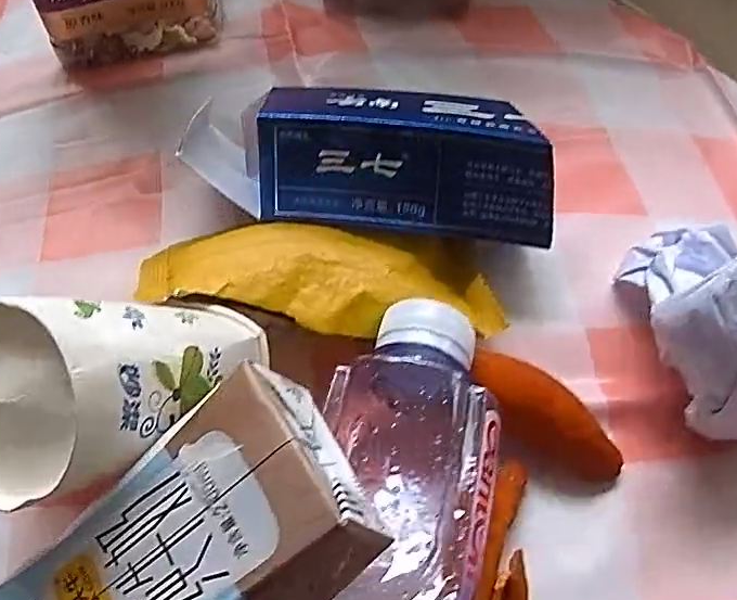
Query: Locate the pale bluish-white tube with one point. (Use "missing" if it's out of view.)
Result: missing
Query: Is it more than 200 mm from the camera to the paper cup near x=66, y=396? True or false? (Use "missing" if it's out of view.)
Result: false
